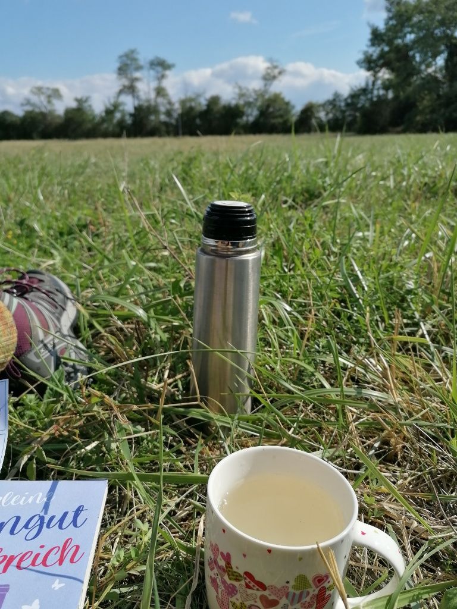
the stainless steel thermos seen at [227, 307] distance from the black thermos cap seen at [229, 221]: 88 millimeters.
range to the stainless steel thermos: 678 millimeters.
the black thermos cap distance from lens: 643 millimeters.
point [390, 463] camera depth: 658 millimeters.
range point [390, 463] to point [223, 363]: 189 millimeters.
lens-to-point [229, 430] distance: 683 millimeters.
camera-to-point [171, 498] distance: 612 millimeters.
point [223, 363] z-depth: 694 millimeters.
